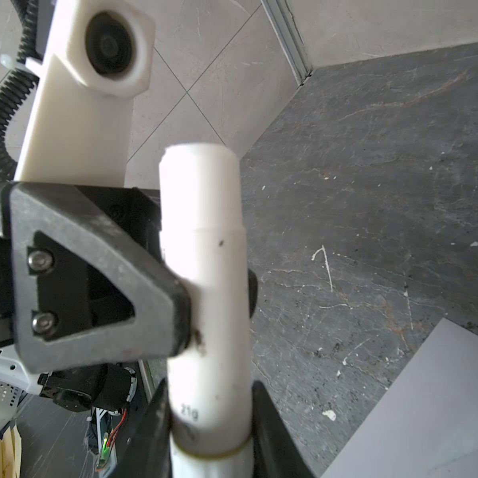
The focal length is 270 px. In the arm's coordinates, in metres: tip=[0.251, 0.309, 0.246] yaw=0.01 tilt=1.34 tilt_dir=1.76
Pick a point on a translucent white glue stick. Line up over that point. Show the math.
Translucent white glue stick: pixel (203, 236)
Where the gripper would land: (211, 392)
Error right in the picture ≈ 0.031 m, after correcting for the viewing angle (in raw pixels, the point is left of the landing spot)
Error up in the picture ≈ 0.015 m
Picture right, in the arm's axes = (cos(yaw), sin(yaw)) = (cos(0.01), sin(0.01)) = (1.000, 0.010)
Picture up, in the arm's axes = (-sin(yaw), cos(yaw)) = (-0.010, 1.000)
Move = error right × picture right + error up × picture up = 0.031 × (1.000, 0.010) + 0.015 × (-0.010, 1.000) = (0.031, 0.015) m
New position = tip + move = (0.251, 0.309) + (0.031, 0.015) = (0.282, 0.324) m
Distance to move = √(0.031² + 0.015²) = 0.034 m
Lined up to begin with (within 0.02 m)? 0.034 ≥ 0.02, so no
